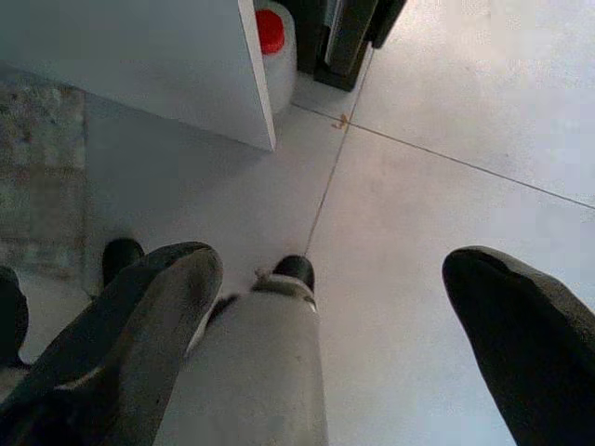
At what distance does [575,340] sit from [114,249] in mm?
659

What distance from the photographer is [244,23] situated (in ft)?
0.695

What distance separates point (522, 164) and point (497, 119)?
3.43 inches

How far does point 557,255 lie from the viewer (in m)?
0.633

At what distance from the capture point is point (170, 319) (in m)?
0.075

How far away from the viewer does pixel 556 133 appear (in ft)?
2.063

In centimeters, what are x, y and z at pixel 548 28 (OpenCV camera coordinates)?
(42.1, -32.4, 62.8)

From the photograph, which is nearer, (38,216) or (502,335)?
(502,335)

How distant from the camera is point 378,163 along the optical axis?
62.5 centimetres

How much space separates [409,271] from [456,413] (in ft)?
0.865

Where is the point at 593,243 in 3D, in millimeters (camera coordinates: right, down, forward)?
(501, 40, 635)

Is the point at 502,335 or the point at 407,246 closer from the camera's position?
the point at 502,335

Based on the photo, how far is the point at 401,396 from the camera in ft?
2.107

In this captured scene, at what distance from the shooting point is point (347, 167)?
62.5 centimetres

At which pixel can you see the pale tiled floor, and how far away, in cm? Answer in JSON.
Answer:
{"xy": [466, 111], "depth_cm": 62.5}

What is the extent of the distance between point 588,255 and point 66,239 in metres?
0.890

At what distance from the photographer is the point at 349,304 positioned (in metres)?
0.633

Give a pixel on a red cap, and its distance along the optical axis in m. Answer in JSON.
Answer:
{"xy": [273, 47], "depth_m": 0.386}
